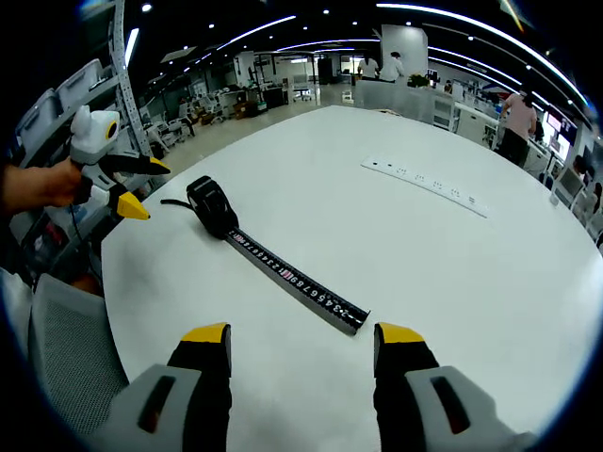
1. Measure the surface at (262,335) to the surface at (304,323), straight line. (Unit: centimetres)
Just about 4.7 centimetres.
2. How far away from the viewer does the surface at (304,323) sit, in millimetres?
I'd say 195 millimetres.
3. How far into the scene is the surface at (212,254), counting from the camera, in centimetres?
Roughly 27.1 centimetres.
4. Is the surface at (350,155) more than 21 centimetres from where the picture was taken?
yes
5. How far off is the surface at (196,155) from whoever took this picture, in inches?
Roughly 106.2 inches from the viewpoint.
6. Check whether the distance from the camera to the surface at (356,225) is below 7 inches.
no
